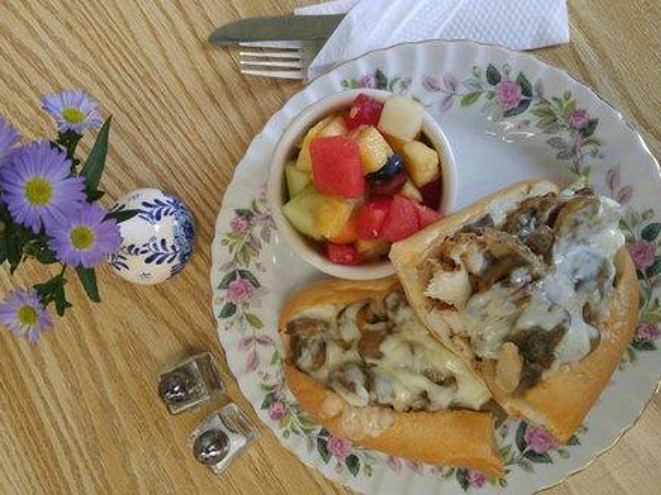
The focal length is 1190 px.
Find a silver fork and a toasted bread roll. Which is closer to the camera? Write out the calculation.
Silver fork: pixel (277, 57), depth ≈ 71.5 cm
Toasted bread roll: pixel (529, 295), depth ≈ 62.2 cm
Comparison: 62.2 < 71.5
Closer to the camera: toasted bread roll
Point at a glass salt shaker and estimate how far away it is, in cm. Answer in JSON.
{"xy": [222, 438], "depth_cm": 70.7}
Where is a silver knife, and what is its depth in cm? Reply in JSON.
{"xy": [276, 29], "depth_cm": 70.4}
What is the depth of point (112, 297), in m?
0.73
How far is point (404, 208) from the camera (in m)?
0.65
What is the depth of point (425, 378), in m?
0.67
